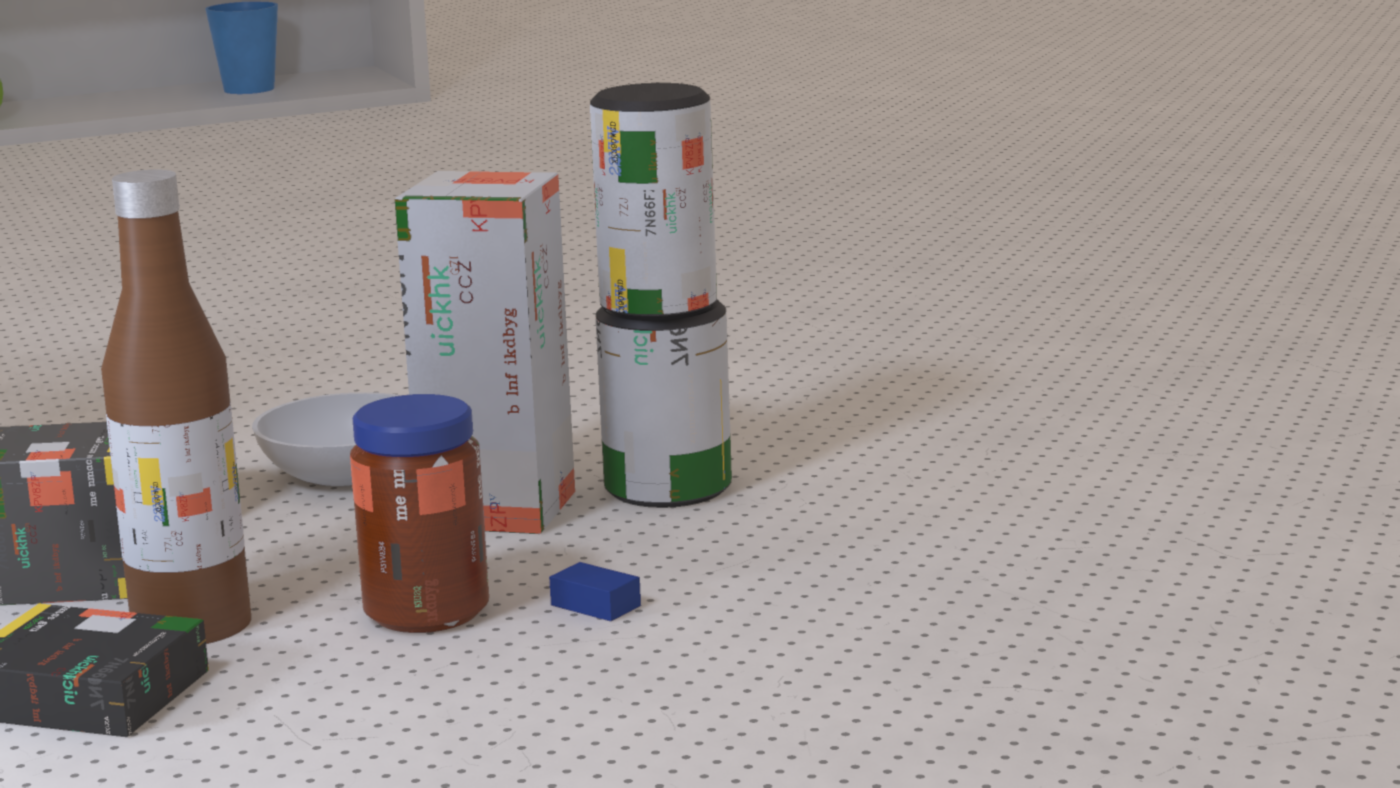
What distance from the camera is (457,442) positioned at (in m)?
1.16

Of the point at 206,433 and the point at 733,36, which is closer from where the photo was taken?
the point at 206,433

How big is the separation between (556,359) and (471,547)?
0.18m

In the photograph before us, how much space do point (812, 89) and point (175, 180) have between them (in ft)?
5.04

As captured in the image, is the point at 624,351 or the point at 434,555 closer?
the point at 434,555

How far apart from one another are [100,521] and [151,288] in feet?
0.51

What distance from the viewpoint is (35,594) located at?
1.24 metres

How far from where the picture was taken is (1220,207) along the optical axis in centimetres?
200.1

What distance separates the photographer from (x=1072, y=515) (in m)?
1.31

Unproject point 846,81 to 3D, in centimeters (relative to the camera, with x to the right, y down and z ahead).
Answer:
(16.3, -34.8, 264.7)

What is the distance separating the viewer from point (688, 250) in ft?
4.26

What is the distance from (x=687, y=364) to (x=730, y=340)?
0.35m

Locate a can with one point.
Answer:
(654, 200)

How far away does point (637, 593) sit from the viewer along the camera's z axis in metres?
1.20

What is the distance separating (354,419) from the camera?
1168 millimetres

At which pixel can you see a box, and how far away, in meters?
[493, 329], 1.279 meters

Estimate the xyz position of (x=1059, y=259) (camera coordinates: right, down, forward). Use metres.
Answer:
(0.280, -0.105, 1.852)

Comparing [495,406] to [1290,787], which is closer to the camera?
[1290,787]

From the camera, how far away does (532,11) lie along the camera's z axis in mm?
3260
